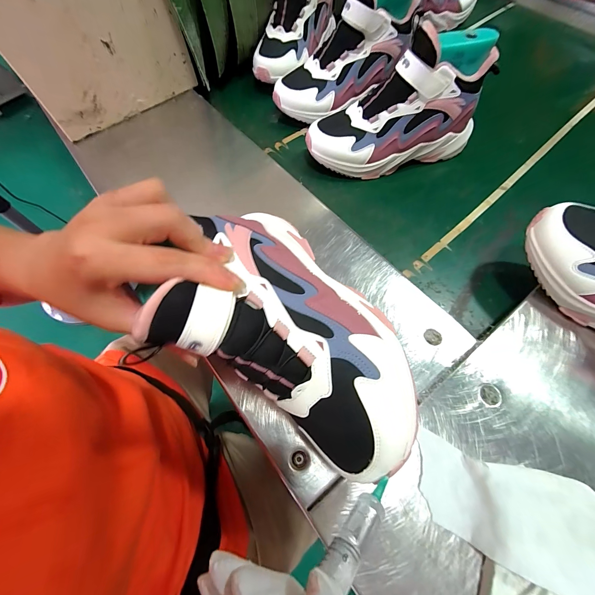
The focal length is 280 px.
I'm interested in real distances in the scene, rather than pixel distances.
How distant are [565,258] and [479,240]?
4.62 inches

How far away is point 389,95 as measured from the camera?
0.390 metres

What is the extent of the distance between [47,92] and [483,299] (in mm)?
667

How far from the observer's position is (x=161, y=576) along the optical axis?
0.929ft

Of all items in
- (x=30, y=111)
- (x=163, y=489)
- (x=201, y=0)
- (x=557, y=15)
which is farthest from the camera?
(x=30, y=111)

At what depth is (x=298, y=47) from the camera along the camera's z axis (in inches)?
20.29

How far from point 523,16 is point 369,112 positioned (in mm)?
638

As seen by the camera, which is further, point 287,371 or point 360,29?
point 360,29

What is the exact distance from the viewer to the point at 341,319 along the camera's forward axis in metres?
0.216

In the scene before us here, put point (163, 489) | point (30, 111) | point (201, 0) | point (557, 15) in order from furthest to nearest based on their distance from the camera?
point (30, 111)
point (557, 15)
point (201, 0)
point (163, 489)

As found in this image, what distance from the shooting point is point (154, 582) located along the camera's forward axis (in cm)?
27.8

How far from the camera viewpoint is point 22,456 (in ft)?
0.568

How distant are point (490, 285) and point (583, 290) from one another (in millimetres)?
89

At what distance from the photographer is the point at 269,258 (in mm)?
231

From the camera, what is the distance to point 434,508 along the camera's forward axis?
236mm

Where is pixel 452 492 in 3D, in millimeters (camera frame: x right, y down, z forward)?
(132, 166, 241)

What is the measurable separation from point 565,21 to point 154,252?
101.8 centimetres

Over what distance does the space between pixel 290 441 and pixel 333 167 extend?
0.383m

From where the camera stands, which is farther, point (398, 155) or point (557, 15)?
point (557, 15)

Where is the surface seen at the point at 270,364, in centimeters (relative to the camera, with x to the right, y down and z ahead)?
(-1.9, 4.6, 19.5)

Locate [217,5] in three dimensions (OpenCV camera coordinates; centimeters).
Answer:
(-12.7, -46.0, 44.6)

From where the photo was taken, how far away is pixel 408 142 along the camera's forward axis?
1.382 ft

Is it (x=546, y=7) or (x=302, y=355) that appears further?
(x=546, y=7)
